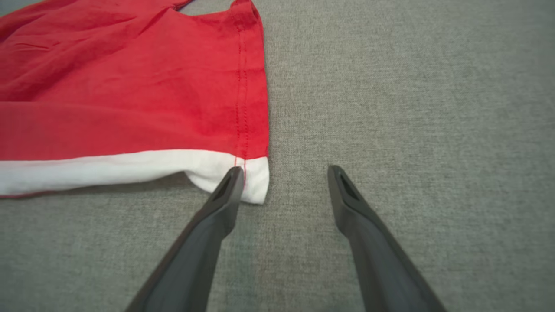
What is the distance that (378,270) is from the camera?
61 mm

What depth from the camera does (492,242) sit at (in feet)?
0.275

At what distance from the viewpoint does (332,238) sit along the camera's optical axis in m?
0.093

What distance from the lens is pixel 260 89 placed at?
12.8 centimetres

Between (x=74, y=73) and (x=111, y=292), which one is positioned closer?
(x=111, y=292)

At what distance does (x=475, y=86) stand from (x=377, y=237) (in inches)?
4.45

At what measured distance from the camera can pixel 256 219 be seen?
3.93 inches

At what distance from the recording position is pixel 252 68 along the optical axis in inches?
5.37

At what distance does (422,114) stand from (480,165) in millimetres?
36

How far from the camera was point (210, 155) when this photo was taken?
0.369 ft

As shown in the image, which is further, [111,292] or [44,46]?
[44,46]

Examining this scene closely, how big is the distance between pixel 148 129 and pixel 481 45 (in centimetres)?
21.3

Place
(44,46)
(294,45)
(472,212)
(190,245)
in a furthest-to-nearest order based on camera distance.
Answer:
(44,46)
(294,45)
(472,212)
(190,245)

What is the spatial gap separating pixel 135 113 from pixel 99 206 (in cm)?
5.8

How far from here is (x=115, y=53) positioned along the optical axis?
167mm

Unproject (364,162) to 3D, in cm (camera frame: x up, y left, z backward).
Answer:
(-0.4, -4.3, -10.4)

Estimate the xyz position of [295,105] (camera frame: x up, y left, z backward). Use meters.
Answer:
(0.029, -0.011, -0.124)

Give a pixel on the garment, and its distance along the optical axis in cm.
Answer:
[130, 86], 14.6 cm
